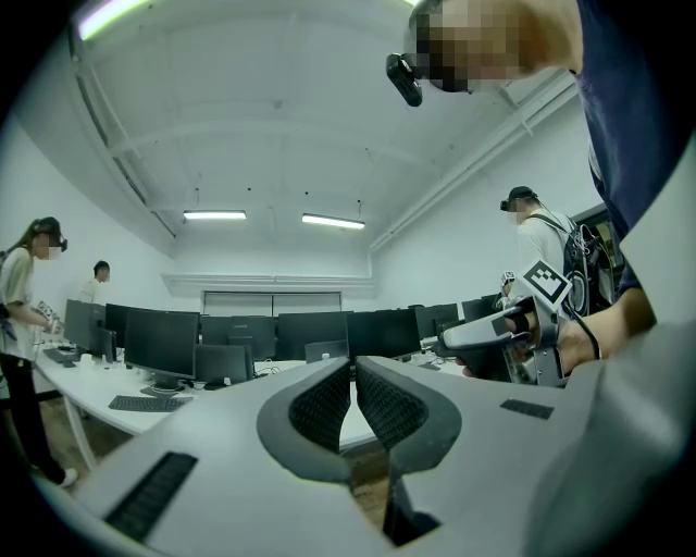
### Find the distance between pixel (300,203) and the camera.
3.043 m

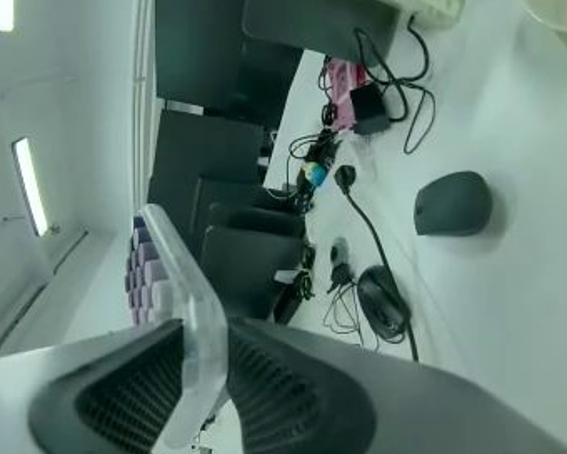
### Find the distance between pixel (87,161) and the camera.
2.777 m

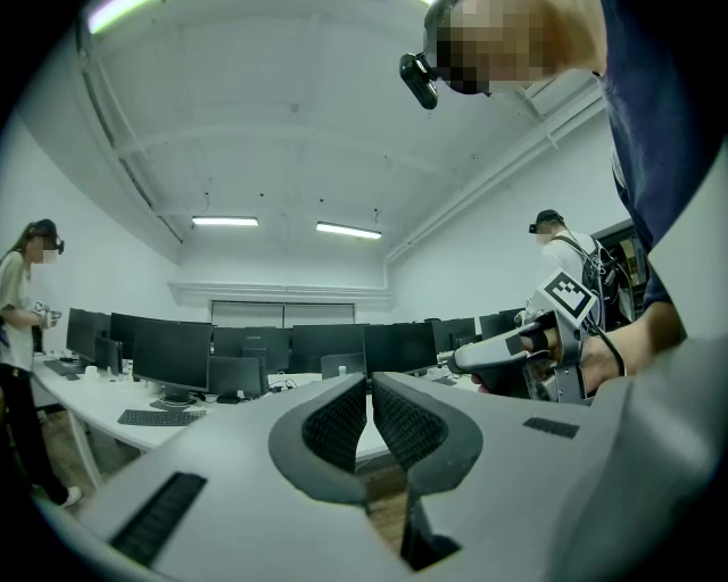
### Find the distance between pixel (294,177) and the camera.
2.293 m

